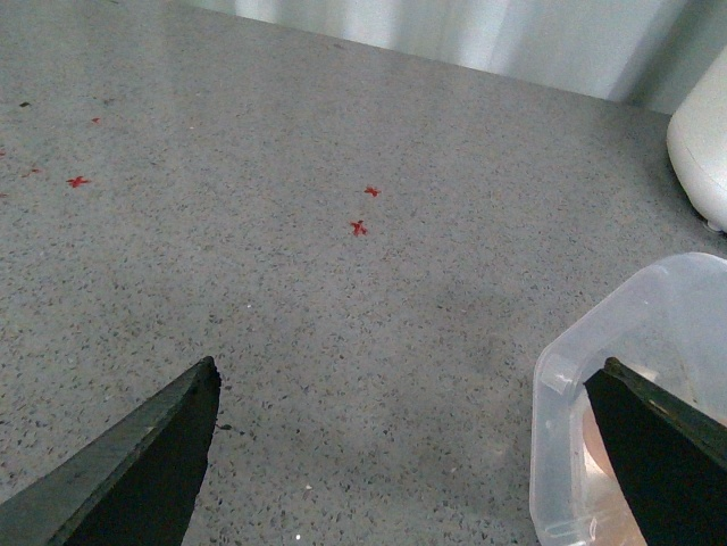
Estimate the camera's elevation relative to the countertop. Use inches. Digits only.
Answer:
8.7
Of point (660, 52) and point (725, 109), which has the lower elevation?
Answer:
point (660, 52)
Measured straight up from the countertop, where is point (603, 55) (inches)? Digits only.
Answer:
2.0
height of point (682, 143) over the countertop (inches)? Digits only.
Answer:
1.7
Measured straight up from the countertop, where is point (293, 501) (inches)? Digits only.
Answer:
0.0
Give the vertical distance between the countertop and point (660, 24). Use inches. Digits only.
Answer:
3.6
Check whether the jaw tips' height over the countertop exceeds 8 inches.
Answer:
no
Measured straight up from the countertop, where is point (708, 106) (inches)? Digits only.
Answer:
3.1
